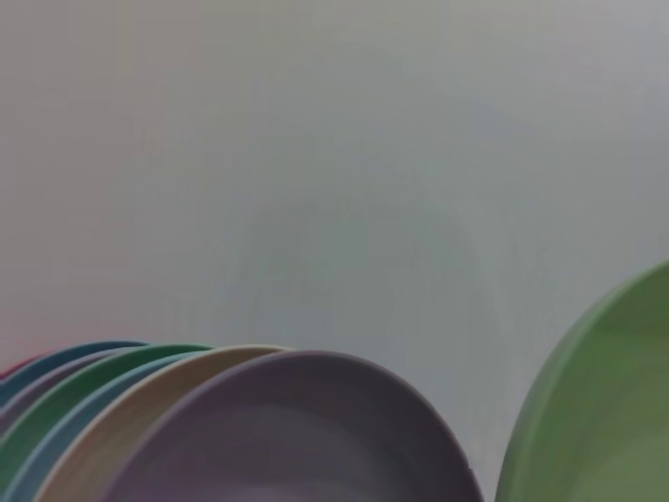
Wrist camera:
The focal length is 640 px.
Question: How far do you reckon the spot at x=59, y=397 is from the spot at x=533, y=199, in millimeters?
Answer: approximately 340 mm

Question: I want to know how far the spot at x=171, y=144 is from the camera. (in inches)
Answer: approximately 16.9 in

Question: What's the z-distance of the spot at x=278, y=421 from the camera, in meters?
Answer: approximately 0.232 m

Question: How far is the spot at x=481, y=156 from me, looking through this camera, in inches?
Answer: approximately 18.1 in

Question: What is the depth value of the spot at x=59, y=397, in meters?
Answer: approximately 0.267 m

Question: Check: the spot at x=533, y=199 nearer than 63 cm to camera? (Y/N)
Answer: Y

